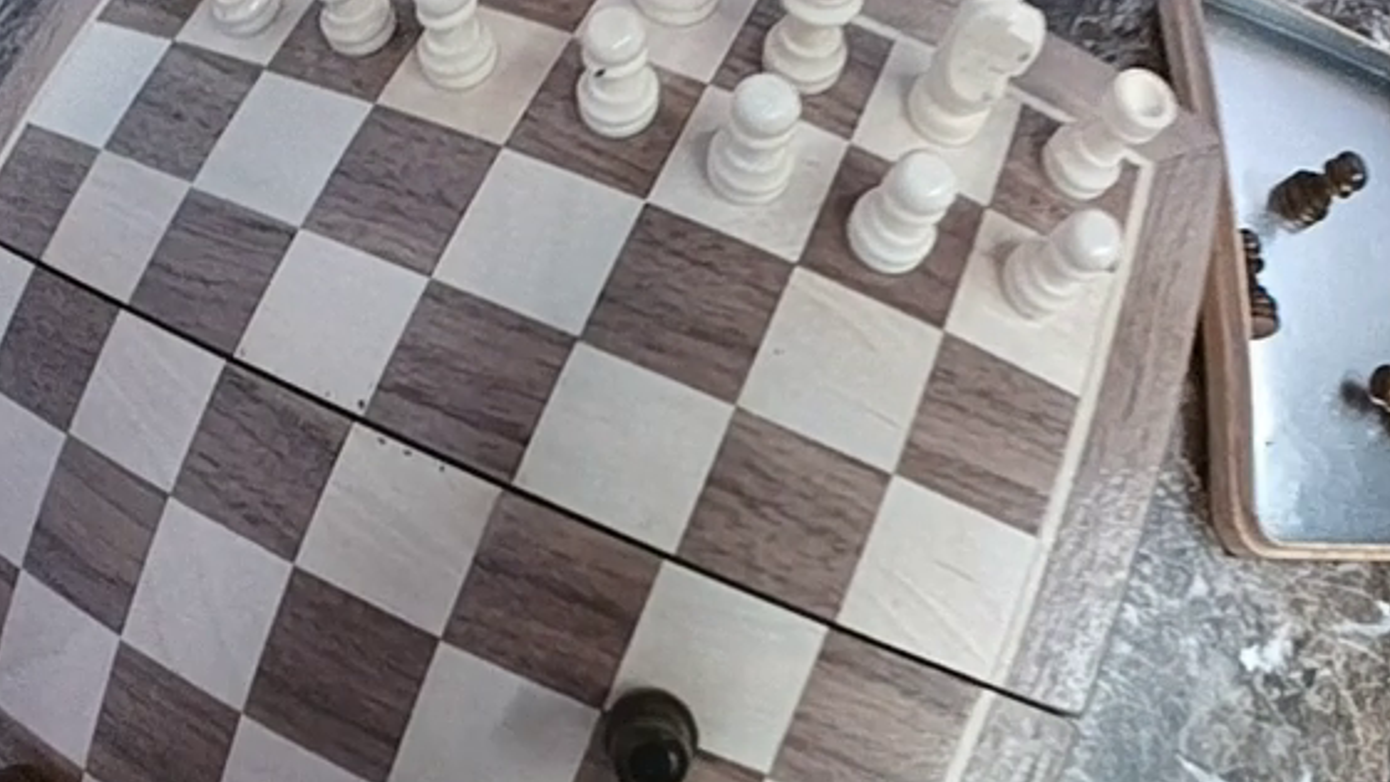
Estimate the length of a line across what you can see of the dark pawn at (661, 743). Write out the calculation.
Real size ≈ 1.3 cm
Opposite edges: (604, 743), (696, 743)
Size in pixels = 696 − 604 = 92 px
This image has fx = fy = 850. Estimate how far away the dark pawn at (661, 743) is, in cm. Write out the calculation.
Depth = focal length × real size ÷ size in pixels = 850 × 1.3 ÷ 92 = 12.0 cm
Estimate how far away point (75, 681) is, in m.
0.127
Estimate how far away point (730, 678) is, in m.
0.144
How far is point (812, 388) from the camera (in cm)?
15.2
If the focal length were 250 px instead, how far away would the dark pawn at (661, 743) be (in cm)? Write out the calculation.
Depth = focal length × real size ÷ size in pixels = 250 × 1.3 ÷ 92 = 3.5 cm
